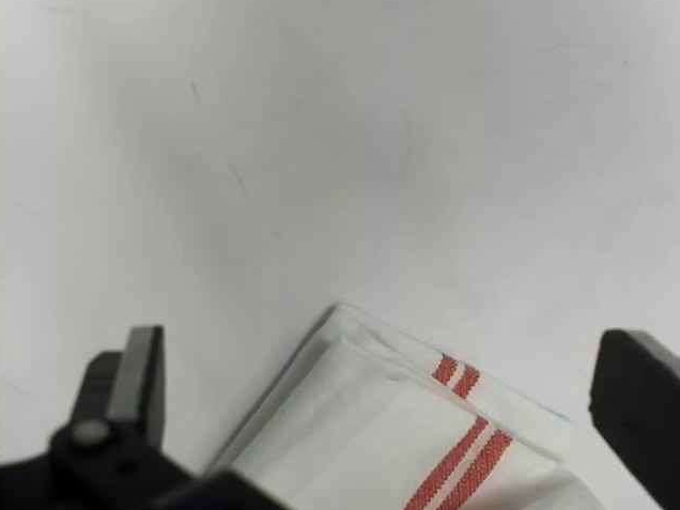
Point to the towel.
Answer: (x=356, y=449)
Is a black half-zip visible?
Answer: nope
